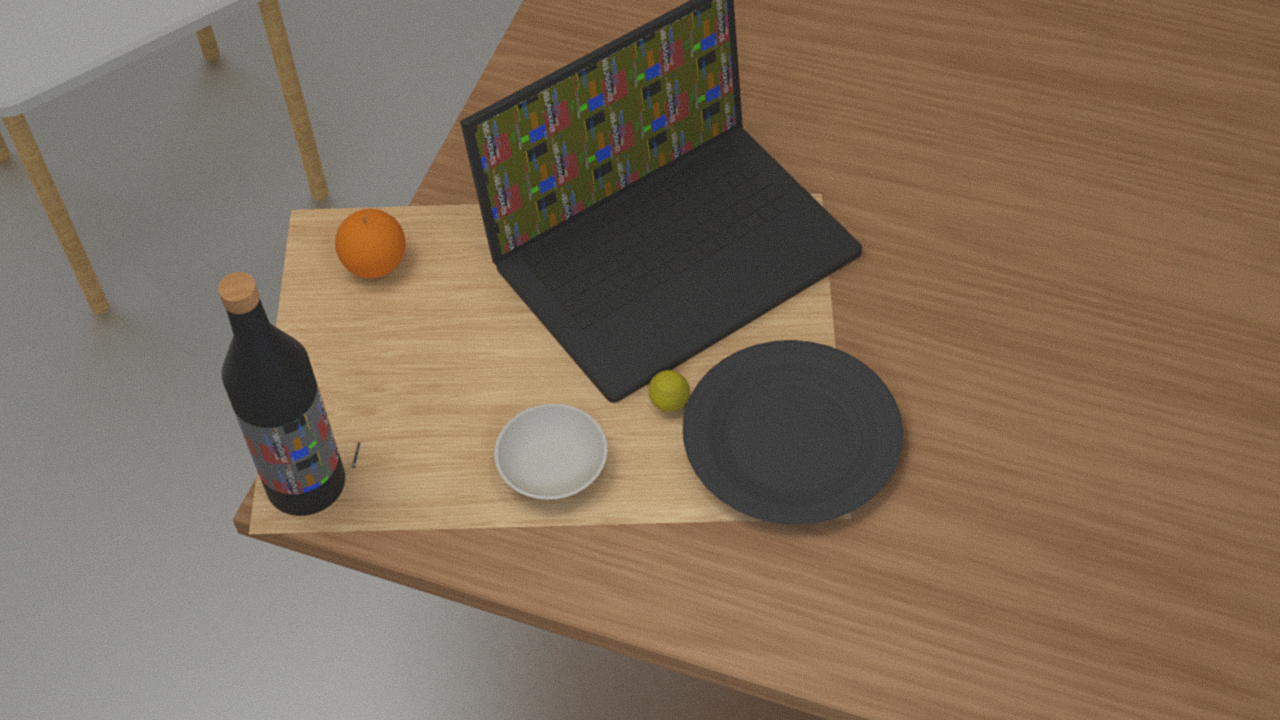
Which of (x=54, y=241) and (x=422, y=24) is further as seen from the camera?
(x=422, y=24)

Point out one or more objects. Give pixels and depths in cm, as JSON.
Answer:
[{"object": "bottle", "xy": [278, 406], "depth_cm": 154.4}, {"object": "ball", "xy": [669, 391], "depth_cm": 171.2}]

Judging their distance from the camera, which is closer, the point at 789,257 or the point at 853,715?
the point at 853,715

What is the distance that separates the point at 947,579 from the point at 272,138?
1.664 metres

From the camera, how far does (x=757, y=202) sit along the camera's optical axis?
1873 millimetres

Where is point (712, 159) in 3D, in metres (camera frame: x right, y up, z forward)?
(0.076, 0.211, 1.909)

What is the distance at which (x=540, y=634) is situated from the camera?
7.880ft

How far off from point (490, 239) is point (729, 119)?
0.973ft

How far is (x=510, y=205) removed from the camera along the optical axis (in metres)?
1.797

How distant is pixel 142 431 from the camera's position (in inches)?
102.79

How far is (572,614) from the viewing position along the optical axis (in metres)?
1.620

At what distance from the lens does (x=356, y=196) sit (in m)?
2.855

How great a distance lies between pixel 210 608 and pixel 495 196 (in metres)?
0.936

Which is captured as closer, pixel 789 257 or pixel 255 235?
pixel 789 257

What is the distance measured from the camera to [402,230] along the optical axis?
6.007 feet

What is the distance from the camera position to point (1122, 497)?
5.481 ft

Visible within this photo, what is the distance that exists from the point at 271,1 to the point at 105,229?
1.782 ft

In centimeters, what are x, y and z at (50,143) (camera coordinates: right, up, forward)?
(-95.7, 35.1, 294.3)
